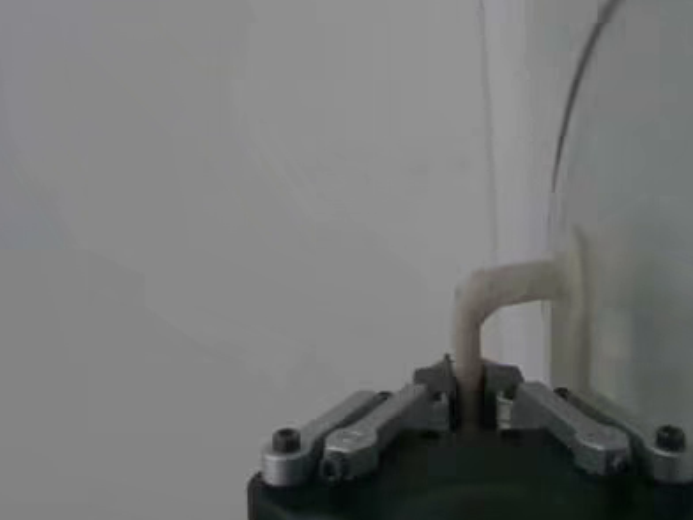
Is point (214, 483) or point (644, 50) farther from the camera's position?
point (214, 483)

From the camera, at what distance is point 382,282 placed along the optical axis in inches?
20.77

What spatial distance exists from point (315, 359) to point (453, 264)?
0.150 metres

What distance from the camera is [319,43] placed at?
0.529m

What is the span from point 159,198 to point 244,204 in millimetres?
74

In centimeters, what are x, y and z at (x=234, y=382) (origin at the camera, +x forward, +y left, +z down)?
(53.4, 9.6, 10.7)

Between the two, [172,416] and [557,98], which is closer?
[557,98]

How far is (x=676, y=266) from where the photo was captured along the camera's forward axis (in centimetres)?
17.9

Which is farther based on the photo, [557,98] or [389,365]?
[389,365]

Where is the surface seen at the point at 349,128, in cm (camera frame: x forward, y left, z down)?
(52.8, -0.3, -11.9)

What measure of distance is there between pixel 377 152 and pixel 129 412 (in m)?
0.313

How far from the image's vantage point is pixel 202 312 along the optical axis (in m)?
0.536

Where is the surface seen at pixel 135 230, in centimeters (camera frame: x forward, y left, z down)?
(53.9, 18.2, -2.6)

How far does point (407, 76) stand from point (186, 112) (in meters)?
0.200

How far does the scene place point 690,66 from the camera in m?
0.164

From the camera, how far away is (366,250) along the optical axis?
20.79 inches

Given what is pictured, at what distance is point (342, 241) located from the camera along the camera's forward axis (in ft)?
1.736

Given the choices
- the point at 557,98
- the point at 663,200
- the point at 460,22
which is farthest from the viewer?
the point at 460,22

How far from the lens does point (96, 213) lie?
1.775 feet

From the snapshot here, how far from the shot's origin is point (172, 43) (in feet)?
1.763

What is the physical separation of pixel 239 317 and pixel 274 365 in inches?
2.06

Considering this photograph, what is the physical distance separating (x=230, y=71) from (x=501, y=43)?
0.242 meters

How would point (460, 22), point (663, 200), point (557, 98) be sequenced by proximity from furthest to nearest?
1. point (460, 22)
2. point (557, 98)
3. point (663, 200)
